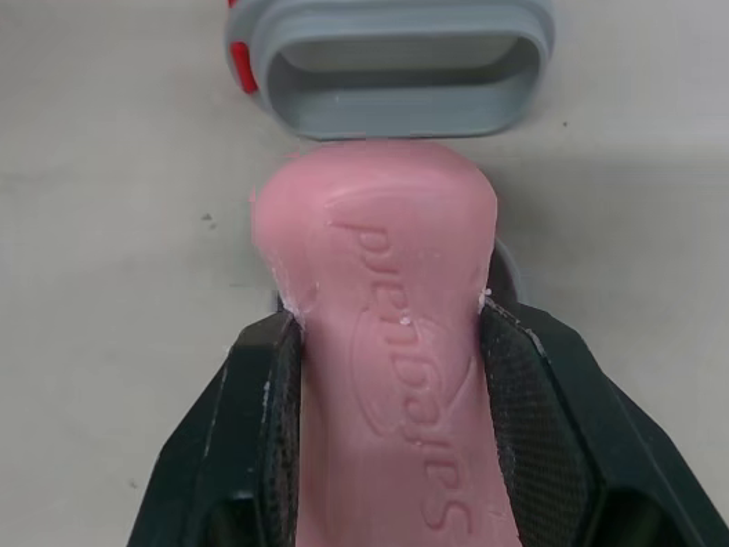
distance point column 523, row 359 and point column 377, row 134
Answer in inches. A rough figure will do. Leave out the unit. 3
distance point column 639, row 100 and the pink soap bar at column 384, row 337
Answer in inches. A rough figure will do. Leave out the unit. 4
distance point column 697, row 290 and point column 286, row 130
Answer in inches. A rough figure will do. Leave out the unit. 4
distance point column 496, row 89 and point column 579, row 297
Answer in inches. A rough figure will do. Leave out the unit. 2
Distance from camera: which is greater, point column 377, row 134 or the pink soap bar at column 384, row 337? point column 377, row 134
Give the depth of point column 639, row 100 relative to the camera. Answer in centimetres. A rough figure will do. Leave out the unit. 14
